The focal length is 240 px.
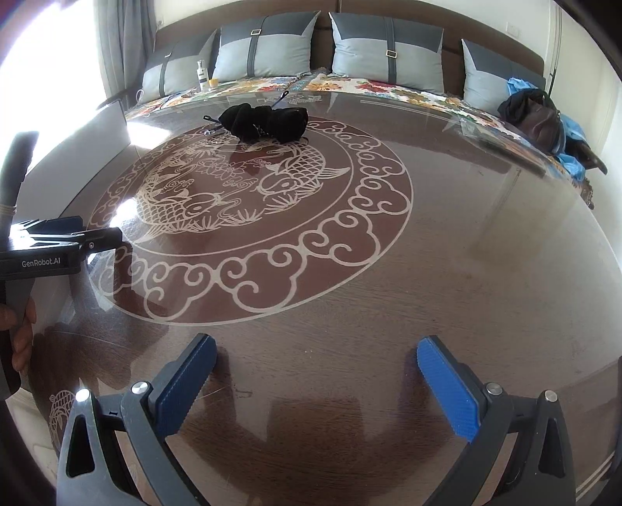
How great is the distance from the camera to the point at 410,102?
0.618m

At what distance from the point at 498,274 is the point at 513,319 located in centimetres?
3.7

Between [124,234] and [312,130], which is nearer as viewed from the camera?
[124,234]

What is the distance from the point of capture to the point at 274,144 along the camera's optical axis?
24.3cm

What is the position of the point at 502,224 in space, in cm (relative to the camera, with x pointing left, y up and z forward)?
(-17.5, 4.0, 17.1)

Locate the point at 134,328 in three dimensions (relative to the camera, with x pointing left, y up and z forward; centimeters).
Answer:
(11.4, -3.9, 11.6)

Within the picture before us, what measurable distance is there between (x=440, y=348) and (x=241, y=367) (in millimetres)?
95

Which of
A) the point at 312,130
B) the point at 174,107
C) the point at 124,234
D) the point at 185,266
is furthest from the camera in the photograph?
the point at 174,107

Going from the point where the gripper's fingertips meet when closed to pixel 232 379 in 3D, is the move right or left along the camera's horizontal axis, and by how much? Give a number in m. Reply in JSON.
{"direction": "left", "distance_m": 0.042}

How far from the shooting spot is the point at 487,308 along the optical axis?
123 mm

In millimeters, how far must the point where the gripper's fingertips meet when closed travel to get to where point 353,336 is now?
22

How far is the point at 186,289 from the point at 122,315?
5.4 cm

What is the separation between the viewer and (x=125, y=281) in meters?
0.136

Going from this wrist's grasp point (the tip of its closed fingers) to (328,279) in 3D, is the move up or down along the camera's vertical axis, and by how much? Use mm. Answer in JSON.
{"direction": "up", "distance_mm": 29}

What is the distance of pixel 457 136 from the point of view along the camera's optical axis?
0.962 ft

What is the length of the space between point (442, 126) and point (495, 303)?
1.107 ft

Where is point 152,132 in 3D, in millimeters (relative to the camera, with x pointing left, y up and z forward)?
(318, 262, 332)

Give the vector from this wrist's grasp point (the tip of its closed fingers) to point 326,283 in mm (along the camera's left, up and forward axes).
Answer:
(-6, 27, 7)

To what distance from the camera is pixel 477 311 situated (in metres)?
0.123

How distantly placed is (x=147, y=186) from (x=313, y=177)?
0.186 m

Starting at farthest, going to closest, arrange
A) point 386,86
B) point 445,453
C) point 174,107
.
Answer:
point 386,86, point 174,107, point 445,453

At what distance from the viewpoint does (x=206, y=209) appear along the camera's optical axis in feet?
0.580

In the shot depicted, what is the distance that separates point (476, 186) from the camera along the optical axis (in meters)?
0.205

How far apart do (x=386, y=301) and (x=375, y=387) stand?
4.8 centimetres

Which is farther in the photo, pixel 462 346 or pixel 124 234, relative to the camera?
pixel 124 234

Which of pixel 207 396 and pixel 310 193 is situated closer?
pixel 207 396

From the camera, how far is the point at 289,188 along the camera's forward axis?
0.189 metres
